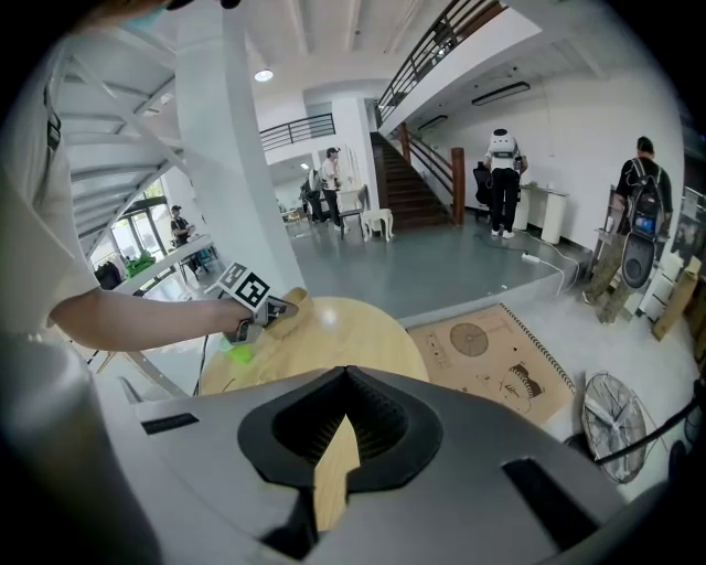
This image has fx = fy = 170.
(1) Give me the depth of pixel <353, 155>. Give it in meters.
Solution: 2.65 m
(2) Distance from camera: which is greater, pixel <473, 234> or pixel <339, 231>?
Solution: pixel <339, 231>
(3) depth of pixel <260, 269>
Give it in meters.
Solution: 0.60 m
